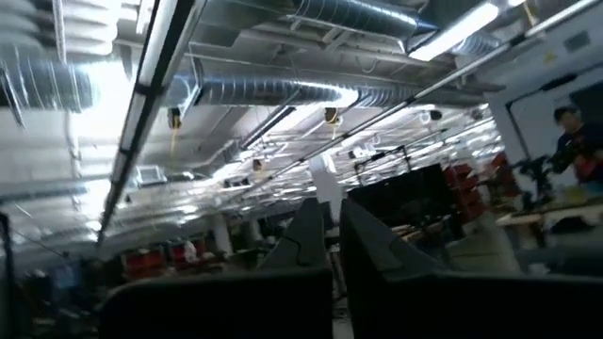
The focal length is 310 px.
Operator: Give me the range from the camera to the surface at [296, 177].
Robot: 4748 mm
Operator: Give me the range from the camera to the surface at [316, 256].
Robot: 65 mm
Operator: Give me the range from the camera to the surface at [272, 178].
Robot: 4664 mm
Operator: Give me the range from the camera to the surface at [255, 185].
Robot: 4625 mm
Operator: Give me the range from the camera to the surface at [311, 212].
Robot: 90 mm
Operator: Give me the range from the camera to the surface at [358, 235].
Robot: 75 mm
